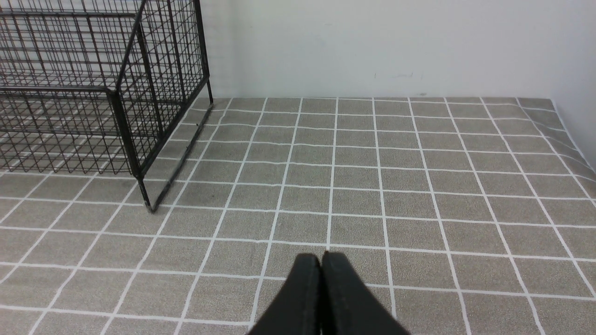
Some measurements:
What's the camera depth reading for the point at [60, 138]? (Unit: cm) 53cm
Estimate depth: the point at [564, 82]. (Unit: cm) 60cm
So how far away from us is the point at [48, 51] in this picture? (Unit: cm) 60cm
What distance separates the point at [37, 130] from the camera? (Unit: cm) 52cm
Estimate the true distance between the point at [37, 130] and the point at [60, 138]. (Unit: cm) 3cm
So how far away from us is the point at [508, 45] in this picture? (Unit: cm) 58cm
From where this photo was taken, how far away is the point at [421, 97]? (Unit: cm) 63cm
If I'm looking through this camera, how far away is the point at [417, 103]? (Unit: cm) 61cm
